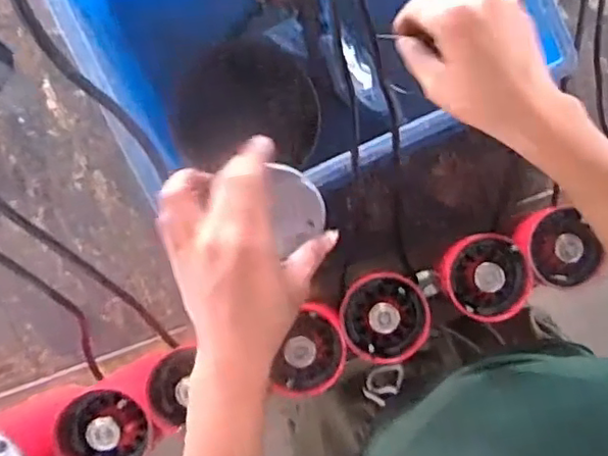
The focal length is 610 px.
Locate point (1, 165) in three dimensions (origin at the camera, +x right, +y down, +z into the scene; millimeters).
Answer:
(-305, -64, 738)

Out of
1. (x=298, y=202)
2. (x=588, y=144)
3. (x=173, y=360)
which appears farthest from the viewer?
(x=173, y=360)

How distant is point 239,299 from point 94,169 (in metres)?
0.35

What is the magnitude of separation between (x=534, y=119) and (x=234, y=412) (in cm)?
28.8

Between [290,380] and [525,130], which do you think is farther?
[290,380]

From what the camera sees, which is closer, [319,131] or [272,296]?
[272,296]

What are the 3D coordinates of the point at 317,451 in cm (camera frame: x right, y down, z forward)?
(1.7, 23.9, 66.3)

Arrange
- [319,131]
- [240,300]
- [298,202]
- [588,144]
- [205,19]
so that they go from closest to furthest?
[588,144] < [240,300] < [298,202] < [319,131] < [205,19]

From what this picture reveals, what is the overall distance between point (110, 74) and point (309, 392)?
32.7 centimetres

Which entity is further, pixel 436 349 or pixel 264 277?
pixel 436 349

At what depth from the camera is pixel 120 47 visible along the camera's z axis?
68.0cm

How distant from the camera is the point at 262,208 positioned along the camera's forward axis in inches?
17.58

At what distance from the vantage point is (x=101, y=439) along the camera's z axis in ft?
1.82

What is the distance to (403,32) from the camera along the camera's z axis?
46.8 cm

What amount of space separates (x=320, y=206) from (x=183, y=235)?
0.341 ft

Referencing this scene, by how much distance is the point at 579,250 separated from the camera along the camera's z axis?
0.52m

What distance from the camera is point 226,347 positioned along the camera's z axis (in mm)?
445

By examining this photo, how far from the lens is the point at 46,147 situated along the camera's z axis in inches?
28.73

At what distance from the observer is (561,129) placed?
1.300 feet

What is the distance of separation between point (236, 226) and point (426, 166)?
0.31 meters

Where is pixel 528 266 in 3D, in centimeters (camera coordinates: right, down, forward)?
(20.2, 3.5, 52.7)

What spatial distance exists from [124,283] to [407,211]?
314 millimetres

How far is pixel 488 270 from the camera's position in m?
0.53
